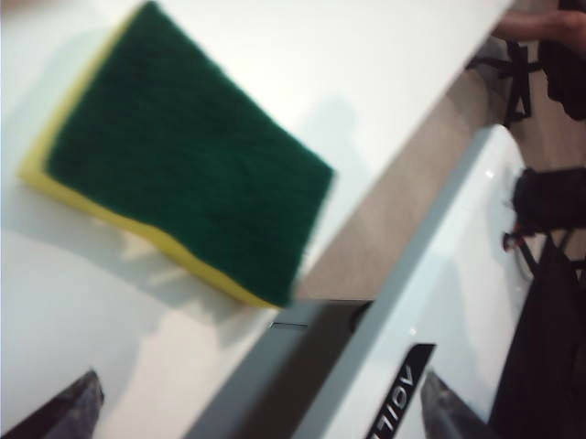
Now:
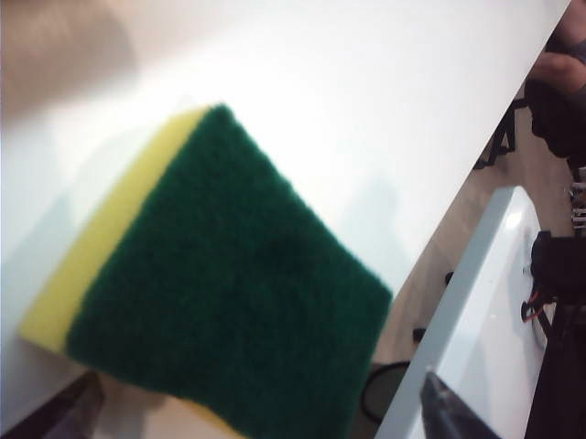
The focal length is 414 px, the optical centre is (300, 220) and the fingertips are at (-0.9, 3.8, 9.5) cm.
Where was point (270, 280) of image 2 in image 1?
[214, 149]
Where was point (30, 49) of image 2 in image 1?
out of view
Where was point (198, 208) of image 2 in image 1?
[140, 80]
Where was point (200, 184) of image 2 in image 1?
[141, 61]
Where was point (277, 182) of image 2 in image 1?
[209, 66]
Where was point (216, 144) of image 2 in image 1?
[151, 31]
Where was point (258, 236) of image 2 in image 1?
[198, 110]
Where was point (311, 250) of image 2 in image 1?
[251, 128]
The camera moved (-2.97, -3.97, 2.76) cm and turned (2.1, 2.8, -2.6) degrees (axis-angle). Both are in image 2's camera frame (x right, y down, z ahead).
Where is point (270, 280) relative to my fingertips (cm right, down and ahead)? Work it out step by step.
Match in image 1: (214, 149)
Lens distortion: small
Without the rotation = (214, 149) rotated by (-2.1, -2.8, 2.6) degrees = (196, 160)
Parallax in y = 160 − 280 = -120 px
Pixels from centre = 160 − 220 = -60 px
Depth = (focal length × move down − pixels from centre × move ahead) ÷ parallax = (414 × (-3.97) − (-60) × 2.76) ÷ (-120) = (-1643.58 − (-165.6)) ÷ (-120) = -1477.98 ÷ (-120) = 12.3 cm
Right of the camera = (x − centre x) × depth ÷ focal length = (270 − 300) × 12.3 ÷ 414 = -0.9 cm
Down from the camera = (y − centre y) × depth ÷ focal length = (280 − 220) × 12.3 ÷ 414 = 1.8 cm
From the fingertips = (right, down, depth) − fingertips = (-0.9, 1.8, 12.3) − (-0.9, 3.8, 9.5) = (0.0, -2.0, 2.8) cm
Would closing now pinch that exact spot? no
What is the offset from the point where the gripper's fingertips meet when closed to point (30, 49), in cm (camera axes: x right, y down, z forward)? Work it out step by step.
Match in image 1: out of view, so can't triangulate
Depth by eye ≈ 10.2 cm
Right of the camera = (x − centre x) × depth ÷ focal length = (30 − 300) × 10.2 ÷ 414 = -6.7 cm
Down from the camera = (y − centre y) × depth ÷ focal length = (49 − 220) × 10.2 ÷ 414 = -4.2 cm
From the fingertips = (right, down, depth) − fingertips = (-6.7, -4.2, 10.2) − (-0.9, 3.8, 9.5) = (-5.8, -8.0, 0.7) cm
Would closing now pinch that exact spot? no
